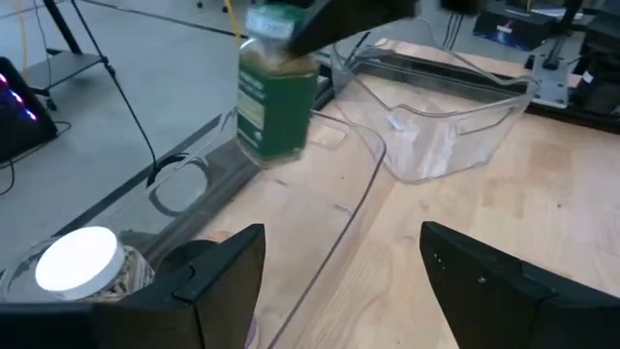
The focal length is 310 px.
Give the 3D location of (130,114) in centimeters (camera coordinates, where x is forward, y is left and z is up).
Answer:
(200.4, 117.3, 40.4)

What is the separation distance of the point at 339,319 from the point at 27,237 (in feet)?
5.482

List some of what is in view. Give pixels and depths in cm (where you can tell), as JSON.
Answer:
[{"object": "clear plastic bin", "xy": [455, 122]}, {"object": "jar", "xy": [276, 92], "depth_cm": 20.8}]

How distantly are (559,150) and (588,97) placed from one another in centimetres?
10.2

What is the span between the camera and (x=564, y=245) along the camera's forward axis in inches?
12.28

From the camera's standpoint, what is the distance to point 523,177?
1.248 ft

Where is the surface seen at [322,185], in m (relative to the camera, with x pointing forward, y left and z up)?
(0.379, -0.012, -0.010)

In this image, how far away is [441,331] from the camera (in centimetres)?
25.8

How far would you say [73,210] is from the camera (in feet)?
4.770

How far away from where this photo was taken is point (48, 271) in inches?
7.05

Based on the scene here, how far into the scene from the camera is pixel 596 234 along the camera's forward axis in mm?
321

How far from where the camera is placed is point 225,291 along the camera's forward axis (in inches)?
2.79

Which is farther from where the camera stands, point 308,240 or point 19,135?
point 19,135

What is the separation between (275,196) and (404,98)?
287mm

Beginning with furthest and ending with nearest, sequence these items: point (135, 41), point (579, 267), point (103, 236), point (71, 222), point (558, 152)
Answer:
point (135, 41) → point (71, 222) → point (558, 152) → point (579, 267) → point (103, 236)

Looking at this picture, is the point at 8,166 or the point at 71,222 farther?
the point at 8,166

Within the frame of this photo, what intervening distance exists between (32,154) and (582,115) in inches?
92.61

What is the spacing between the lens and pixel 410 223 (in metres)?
0.338
